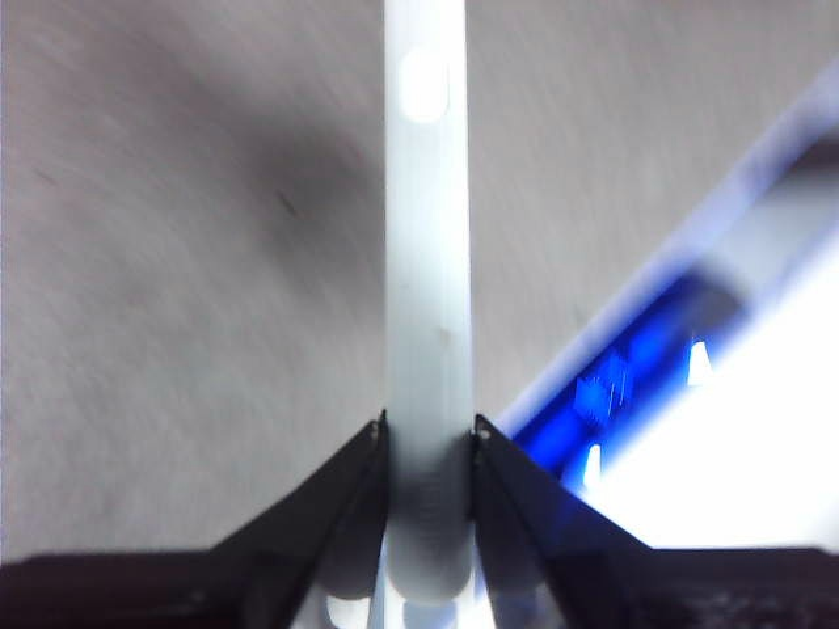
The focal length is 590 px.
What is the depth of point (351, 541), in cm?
9.4
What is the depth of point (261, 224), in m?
0.300
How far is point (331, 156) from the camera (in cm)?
30.2
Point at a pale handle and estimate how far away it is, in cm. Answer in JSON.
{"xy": [426, 262], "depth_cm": 11.4}
